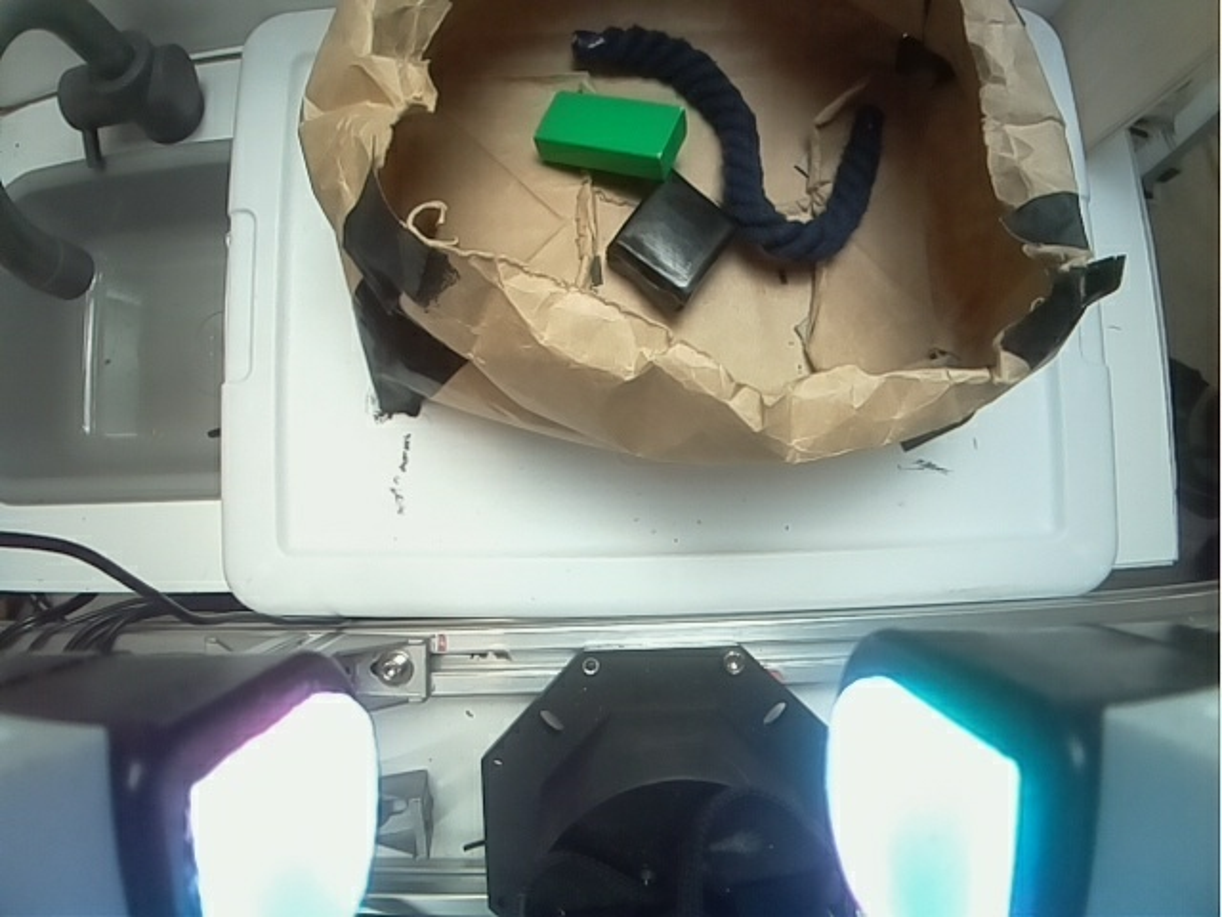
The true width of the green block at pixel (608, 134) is 0.033 m.
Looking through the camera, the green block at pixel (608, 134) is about 0.269 m away.
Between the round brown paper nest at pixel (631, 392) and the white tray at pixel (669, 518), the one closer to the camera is the round brown paper nest.
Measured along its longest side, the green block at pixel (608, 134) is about 0.063 m.
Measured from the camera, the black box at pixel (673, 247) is 0.270 m away.
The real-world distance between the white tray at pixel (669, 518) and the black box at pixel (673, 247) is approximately 0.119 m.
